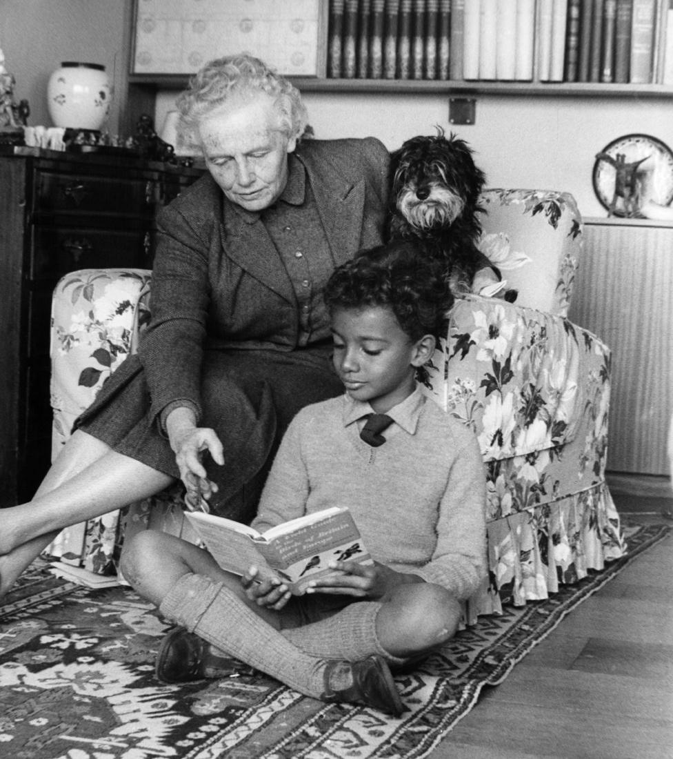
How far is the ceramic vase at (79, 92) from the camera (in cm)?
321.7
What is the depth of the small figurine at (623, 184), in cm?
362.7
